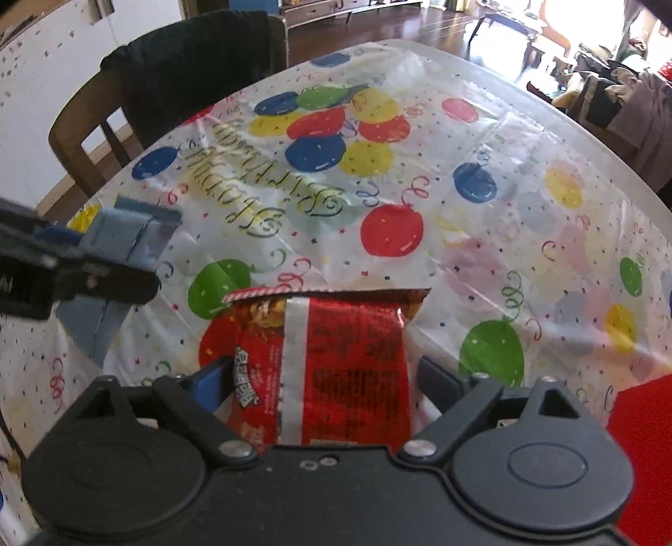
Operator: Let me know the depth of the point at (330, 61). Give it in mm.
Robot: Around 303 millimeters.
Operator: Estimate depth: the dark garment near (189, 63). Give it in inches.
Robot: The dark garment near (189, 63) sits about 14.7 inches away.
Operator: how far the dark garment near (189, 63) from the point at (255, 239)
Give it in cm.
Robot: Around 42.0 centimeters, point to point.
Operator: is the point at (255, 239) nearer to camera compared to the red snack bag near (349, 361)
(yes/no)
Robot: No.
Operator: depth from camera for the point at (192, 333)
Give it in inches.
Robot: I'd say 6.4 inches.
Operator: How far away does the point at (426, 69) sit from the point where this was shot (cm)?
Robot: The camera is 30.1 centimeters from the point at (426, 69).
